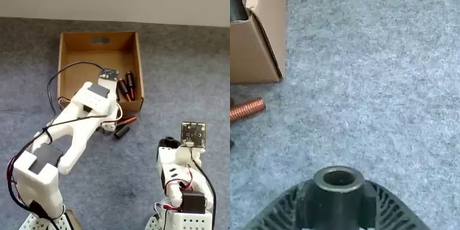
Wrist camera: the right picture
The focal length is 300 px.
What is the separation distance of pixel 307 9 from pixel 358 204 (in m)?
0.183

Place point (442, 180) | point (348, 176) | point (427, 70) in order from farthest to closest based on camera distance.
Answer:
point (427, 70) > point (442, 180) > point (348, 176)

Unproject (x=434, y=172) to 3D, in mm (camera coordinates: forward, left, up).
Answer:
(185, -56, -36)

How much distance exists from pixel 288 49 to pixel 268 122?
0.059 m

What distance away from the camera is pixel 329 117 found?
0.209m

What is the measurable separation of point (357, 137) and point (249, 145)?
0.238 ft

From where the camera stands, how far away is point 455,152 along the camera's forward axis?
189 millimetres

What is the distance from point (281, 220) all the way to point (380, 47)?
0.160 m

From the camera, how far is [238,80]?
0.708 feet

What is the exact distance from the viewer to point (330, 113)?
210 mm

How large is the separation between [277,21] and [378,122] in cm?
9.4

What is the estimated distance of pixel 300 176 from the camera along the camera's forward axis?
0.643 ft

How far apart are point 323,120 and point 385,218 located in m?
0.118

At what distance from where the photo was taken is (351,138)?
7.93 inches

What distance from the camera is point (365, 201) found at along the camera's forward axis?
0.111 m

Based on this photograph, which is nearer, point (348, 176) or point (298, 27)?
point (348, 176)

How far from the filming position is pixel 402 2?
0.799 feet

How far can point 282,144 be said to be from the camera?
208mm

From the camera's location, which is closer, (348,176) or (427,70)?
(348,176)

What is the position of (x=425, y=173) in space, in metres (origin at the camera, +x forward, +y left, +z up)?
(0.185, -0.051, -0.037)

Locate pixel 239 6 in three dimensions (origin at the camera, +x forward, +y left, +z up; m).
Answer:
(0.233, 0.076, 0.078)

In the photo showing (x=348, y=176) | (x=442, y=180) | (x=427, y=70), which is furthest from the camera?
(x=427, y=70)

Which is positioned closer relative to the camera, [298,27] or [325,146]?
[325,146]
